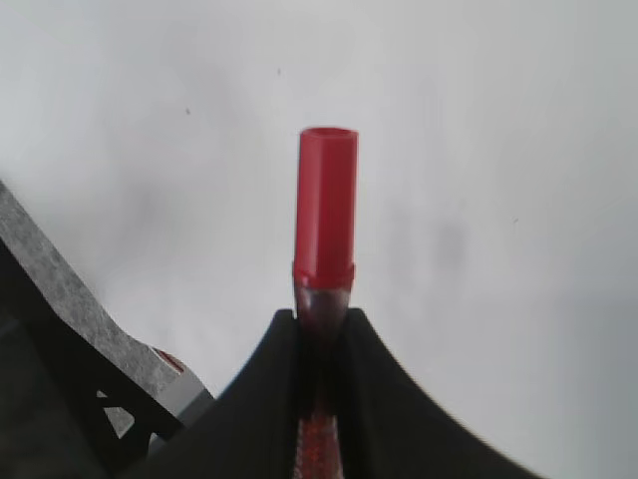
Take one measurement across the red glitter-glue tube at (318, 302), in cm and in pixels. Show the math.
Real size ≈ 1.1 cm
Edge pixels: (296, 302), (348, 304)
Size in pixels = √((348 − 296)² + (304 − 302)²) = 52 px
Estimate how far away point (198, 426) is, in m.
0.072
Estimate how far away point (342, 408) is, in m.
0.103
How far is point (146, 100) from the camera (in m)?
0.293
